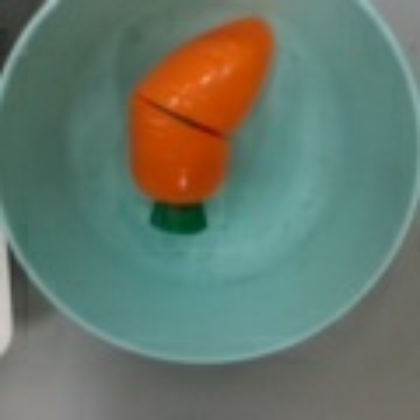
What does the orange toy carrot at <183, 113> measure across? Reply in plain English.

3.3 cm

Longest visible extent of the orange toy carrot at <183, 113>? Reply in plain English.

That's around 5.8 cm.

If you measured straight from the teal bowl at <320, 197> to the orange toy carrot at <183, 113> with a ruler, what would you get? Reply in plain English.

About 6.5 cm, straight-line.

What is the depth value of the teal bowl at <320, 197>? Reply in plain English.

The camera is 20.1 cm from the teal bowl at <320, 197>.

